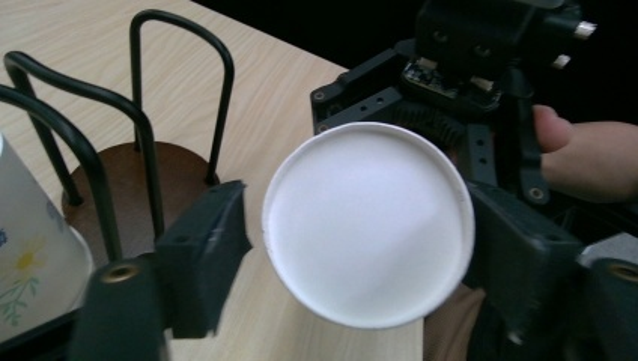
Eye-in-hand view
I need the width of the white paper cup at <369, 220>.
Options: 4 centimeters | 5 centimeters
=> 5 centimeters
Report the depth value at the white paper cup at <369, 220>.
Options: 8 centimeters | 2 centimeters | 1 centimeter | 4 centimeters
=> 8 centimeters
